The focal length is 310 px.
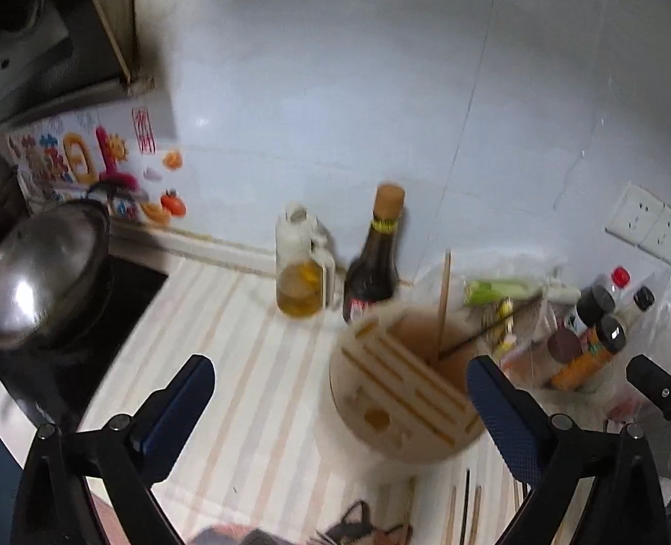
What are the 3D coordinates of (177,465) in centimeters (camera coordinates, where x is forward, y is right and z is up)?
(32.0, -22.1, -27.1)

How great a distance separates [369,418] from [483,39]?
14.38 inches

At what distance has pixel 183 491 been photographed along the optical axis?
295 mm

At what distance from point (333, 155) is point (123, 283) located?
48.3 centimetres

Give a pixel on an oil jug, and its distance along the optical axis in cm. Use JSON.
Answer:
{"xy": [299, 269], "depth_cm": 41.8}

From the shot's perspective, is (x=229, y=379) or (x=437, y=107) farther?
(x=229, y=379)

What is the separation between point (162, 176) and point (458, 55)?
49.2 centimetres

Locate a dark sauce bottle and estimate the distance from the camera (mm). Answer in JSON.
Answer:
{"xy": [374, 258], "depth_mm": 388}

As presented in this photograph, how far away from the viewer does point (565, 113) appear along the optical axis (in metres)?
0.233

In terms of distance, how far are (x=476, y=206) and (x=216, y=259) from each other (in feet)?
1.528

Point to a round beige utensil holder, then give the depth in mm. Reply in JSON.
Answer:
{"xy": [401, 378], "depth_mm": 226}

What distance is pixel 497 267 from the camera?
0.402m

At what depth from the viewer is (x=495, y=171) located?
320 millimetres

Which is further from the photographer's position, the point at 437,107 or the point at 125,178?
the point at 125,178

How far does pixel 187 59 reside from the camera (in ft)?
0.963

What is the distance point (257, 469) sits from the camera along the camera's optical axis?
1.098 ft

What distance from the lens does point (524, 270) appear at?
1.255ft

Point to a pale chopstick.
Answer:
(444, 297)

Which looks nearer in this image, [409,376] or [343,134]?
[409,376]

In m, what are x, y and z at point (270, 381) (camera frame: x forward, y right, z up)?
(0.422, -0.096, -0.161)

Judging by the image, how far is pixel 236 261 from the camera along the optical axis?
1.807 feet
